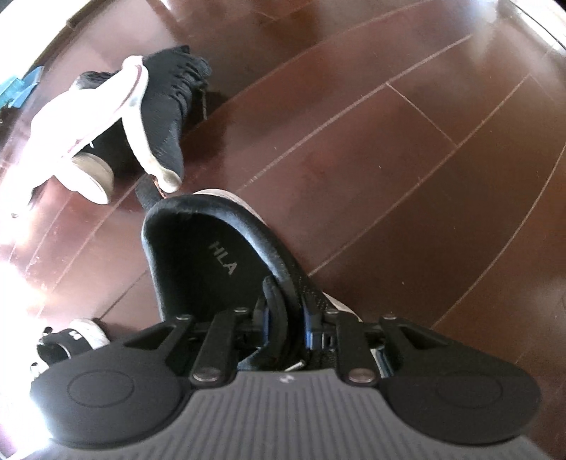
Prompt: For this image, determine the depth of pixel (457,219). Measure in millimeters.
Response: Around 237 mm.

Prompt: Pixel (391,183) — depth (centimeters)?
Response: It's roughly 25.7 cm from the lens.

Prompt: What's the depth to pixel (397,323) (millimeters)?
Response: The depth is 85 mm.

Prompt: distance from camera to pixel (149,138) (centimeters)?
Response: 23.3 cm.

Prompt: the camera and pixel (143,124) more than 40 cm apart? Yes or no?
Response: No

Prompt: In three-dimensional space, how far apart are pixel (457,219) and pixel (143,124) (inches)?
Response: Roughly 13.9 in.

